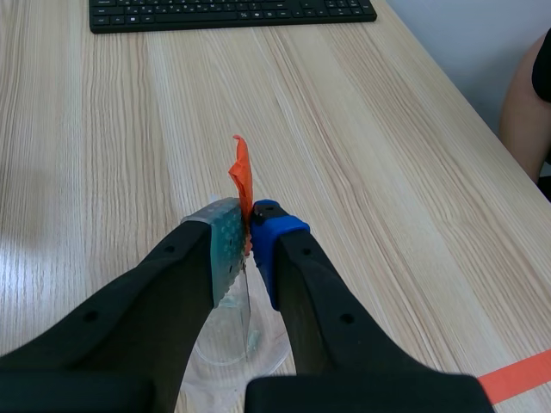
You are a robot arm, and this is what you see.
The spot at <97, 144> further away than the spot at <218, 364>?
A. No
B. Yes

B

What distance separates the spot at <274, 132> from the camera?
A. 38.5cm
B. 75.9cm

A

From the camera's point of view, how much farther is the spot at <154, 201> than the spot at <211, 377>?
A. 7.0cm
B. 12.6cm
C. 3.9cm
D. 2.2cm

A

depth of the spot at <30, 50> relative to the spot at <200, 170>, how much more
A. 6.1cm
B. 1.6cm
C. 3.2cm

A

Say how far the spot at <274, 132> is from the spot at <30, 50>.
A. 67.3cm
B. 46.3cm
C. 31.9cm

C

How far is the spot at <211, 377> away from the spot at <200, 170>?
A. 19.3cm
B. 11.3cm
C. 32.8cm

A

